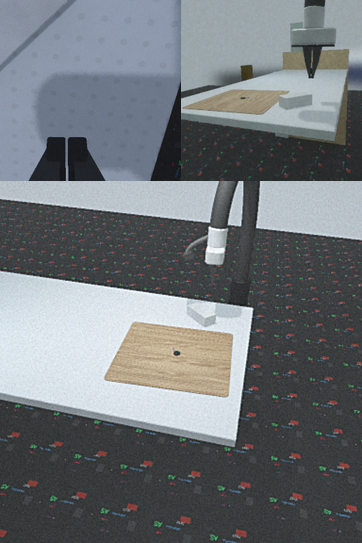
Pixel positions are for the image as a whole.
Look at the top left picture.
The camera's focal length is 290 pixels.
Range to the spot at pixel (157, 24) in m?
0.205 m.
Checking: how far is the spot at pixel (130, 57) from my camera right now in m?
0.217 m.
What is the distance between the camera and the spot at pixel (47, 124) in m?
0.248 m.
Determine whether the spot at pixel (86, 57) or the spot at pixel (1, 150) is closer to the camera.
The spot at pixel (86, 57).
the depth at the spot at pixel (29, 80) in m?
0.225 m.
